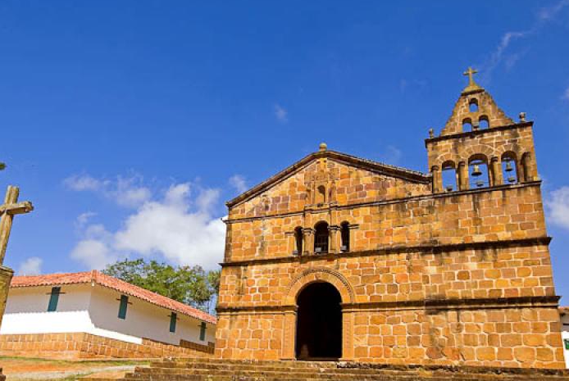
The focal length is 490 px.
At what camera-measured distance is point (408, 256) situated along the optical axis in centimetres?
1646

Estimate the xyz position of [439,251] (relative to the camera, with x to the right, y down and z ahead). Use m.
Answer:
(5.09, 1.99, 16.11)

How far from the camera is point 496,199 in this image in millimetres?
15982

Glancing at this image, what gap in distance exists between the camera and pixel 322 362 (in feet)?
45.5

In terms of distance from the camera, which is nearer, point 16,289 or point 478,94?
point 478,94

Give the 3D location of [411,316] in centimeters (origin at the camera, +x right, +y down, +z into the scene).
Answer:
(408, 404, 1570)

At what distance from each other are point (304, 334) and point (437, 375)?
8838mm

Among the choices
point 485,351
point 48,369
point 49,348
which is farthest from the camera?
point 49,348

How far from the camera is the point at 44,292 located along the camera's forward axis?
23075mm

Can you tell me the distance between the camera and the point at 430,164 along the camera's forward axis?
57.3 feet

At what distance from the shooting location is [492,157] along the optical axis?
657 inches

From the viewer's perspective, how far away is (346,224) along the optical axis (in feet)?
59.0

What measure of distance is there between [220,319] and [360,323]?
5.35 metres

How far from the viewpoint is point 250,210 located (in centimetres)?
1990

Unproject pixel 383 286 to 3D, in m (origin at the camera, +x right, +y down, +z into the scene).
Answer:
(3.31, 3.21, 16.45)

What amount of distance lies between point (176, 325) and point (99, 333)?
6611 millimetres

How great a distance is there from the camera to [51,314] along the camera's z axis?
22.4 m

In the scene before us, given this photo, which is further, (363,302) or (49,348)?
(49,348)

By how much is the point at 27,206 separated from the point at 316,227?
11.3 m

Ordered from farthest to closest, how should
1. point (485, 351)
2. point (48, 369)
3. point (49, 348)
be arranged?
point (49, 348)
point (48, 369)
point (485, 351)

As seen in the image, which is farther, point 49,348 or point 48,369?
point 49,348

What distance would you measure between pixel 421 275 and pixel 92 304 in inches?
577

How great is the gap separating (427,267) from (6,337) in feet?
62.2
